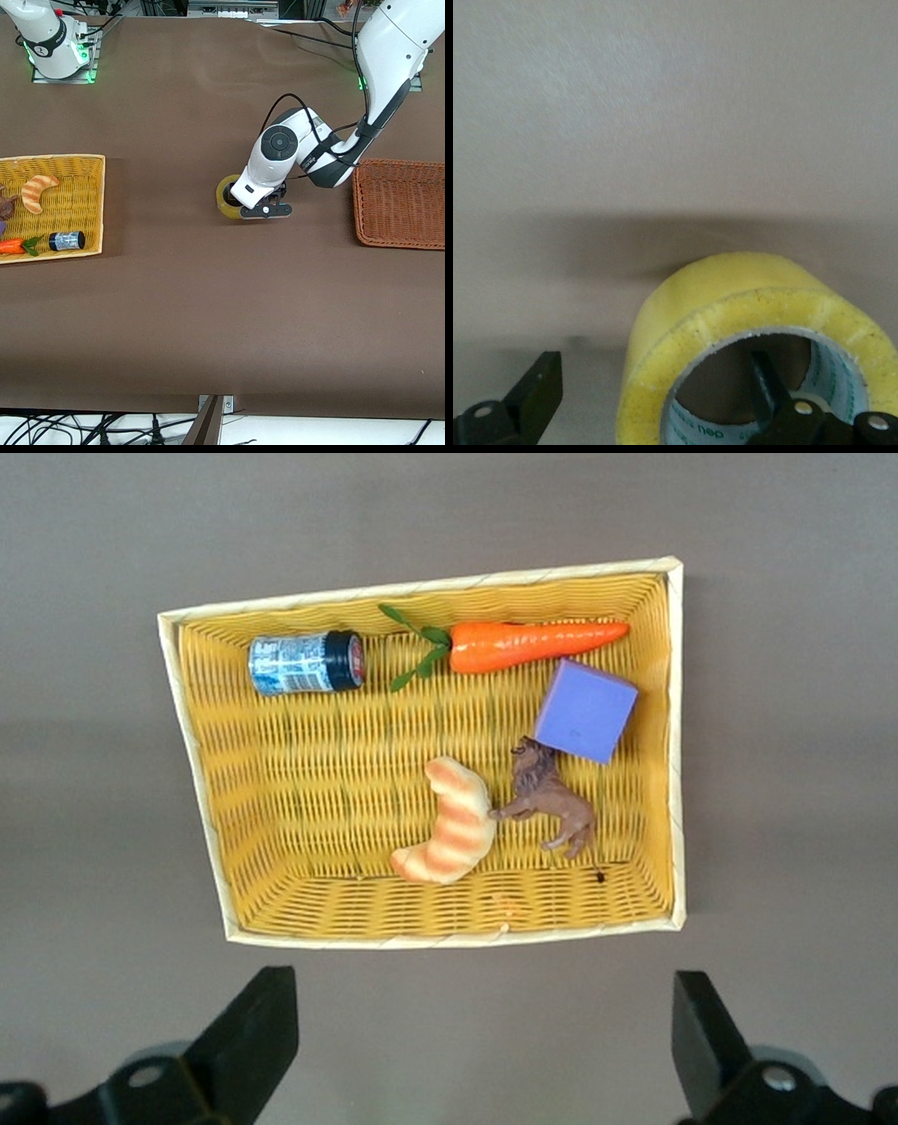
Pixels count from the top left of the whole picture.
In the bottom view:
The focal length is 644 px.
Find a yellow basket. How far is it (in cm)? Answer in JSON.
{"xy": [199, 768], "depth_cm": 50.6}
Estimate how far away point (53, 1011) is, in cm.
63.2
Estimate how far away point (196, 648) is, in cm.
49.5
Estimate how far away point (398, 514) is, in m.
0.515
